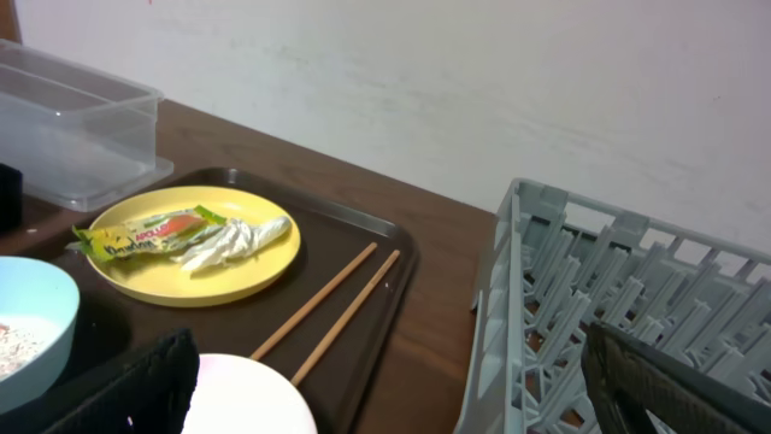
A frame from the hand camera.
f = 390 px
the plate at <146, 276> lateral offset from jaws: Left by 0.202 m
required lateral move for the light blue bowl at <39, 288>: Left
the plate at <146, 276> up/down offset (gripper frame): Down by 0.113 m
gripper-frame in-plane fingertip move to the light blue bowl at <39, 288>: Left by 0.246 m; down by 0.091 m
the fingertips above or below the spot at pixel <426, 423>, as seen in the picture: Above
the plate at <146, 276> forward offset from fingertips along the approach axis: 0.205 m
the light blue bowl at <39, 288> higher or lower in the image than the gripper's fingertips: Higher
